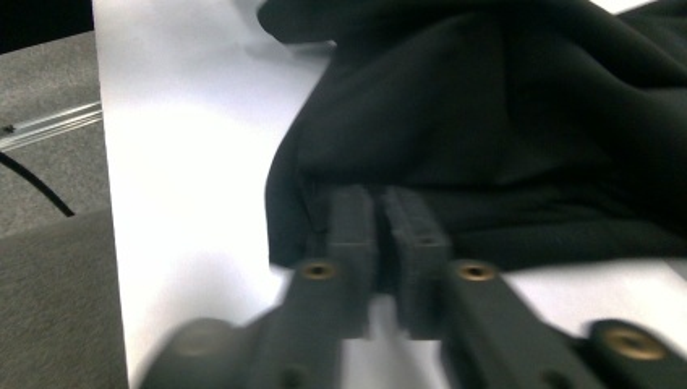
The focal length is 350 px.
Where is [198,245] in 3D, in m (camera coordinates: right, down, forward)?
(-0.049, 0.017, 0.119)

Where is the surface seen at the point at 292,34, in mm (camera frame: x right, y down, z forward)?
(-24, -75, 166)

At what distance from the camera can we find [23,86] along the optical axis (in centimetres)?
117.4

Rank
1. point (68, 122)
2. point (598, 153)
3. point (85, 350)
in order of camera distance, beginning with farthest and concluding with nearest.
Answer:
point (68, 122) → point (85, 350) → point (598, 153)

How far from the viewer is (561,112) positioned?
13.0 centimetres

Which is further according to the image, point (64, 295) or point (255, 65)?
point (64, 295)

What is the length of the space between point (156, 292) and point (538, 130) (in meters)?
0.144

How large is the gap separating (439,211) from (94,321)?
0.210 metres

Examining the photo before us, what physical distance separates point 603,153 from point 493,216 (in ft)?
0.164

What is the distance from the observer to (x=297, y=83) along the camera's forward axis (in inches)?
6.15

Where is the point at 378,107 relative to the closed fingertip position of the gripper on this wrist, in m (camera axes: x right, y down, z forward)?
(0.004, -0.039, 0.019)

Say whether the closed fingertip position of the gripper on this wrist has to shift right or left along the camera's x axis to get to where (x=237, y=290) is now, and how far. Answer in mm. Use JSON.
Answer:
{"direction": "left", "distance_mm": 36}

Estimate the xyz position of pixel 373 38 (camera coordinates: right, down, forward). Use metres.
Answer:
(0.014, -0.071, 0.159)

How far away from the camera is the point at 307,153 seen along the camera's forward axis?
122 millimetres

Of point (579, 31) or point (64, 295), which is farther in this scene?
point (64, 295)

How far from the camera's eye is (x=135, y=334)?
95 mm

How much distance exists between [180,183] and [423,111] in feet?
0.309

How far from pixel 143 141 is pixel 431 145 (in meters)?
0.113

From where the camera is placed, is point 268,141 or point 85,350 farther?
point 85,350

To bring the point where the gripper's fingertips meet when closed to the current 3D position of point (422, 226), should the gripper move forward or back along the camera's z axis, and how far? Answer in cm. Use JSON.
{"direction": "back", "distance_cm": 2.9}

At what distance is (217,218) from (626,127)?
0.139 meters

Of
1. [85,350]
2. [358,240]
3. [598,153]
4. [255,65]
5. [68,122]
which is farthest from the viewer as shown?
[68,122]

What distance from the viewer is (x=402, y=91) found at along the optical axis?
13.2cm

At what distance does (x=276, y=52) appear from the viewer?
17.0 cm

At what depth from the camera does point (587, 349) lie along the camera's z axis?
54 mm

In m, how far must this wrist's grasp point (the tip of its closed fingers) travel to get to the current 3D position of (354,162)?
0.020

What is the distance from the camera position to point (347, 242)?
76 millimetres
